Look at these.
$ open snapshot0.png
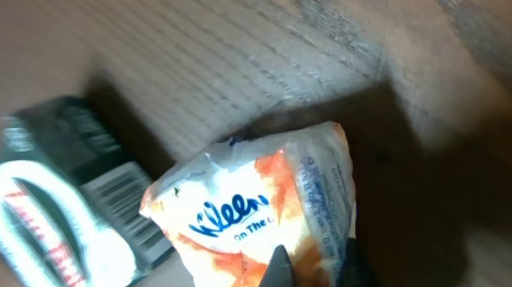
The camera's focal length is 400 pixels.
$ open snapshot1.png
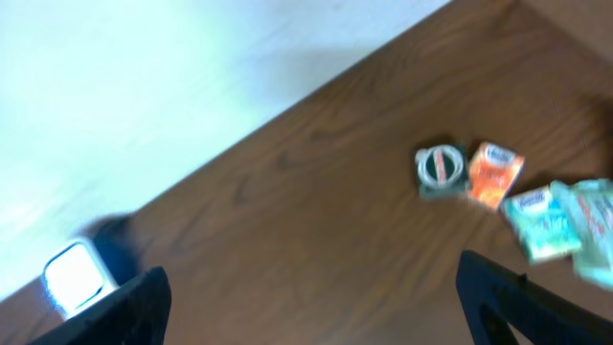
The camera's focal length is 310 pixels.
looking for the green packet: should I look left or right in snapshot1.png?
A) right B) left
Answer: A
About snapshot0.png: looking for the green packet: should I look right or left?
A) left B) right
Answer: A
